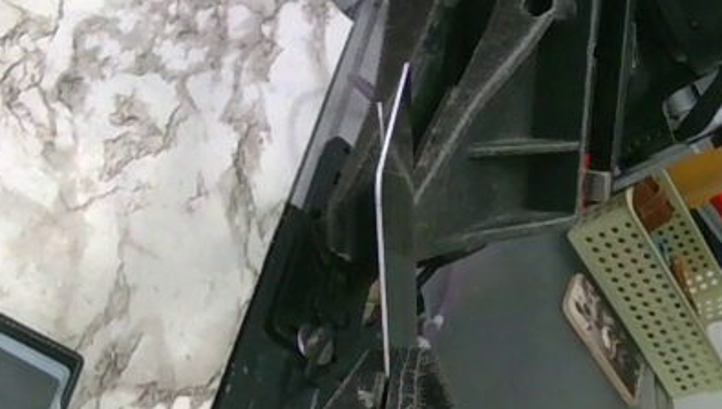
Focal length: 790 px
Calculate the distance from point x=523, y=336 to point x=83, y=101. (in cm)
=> They're about 44.4 centimeters apart.
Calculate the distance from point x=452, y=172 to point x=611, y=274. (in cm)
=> They're about 72.6 centimeters apart.
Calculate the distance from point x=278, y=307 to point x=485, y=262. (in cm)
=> They're about 28.3 centimeters apart.
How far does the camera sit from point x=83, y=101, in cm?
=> Point x=83, y=101 sits about 48.0 centimeters away.
